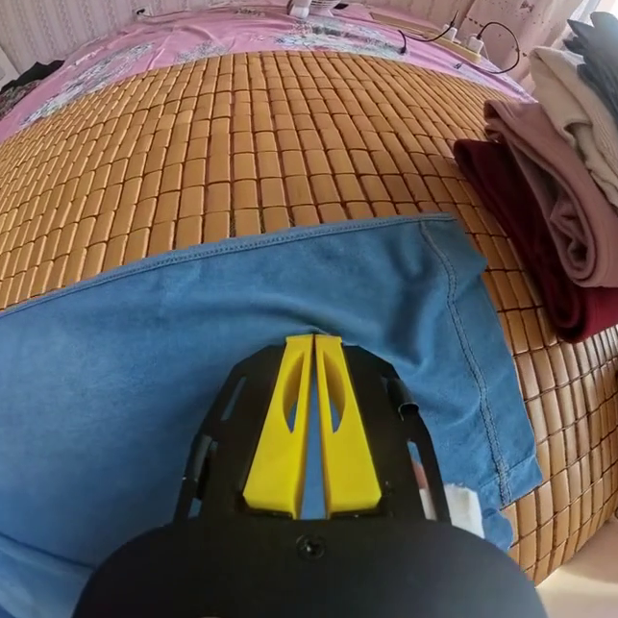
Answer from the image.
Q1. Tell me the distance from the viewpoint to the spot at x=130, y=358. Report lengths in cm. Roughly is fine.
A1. 16 cm

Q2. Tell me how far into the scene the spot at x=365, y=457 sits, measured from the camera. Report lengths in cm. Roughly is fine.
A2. 6 cm

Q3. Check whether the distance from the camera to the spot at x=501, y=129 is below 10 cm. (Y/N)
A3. N

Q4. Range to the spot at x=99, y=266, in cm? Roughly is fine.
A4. 19 cm

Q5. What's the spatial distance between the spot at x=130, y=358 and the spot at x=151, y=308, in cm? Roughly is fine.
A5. 4 cm

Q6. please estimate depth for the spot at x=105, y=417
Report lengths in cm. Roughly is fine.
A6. 14 cm

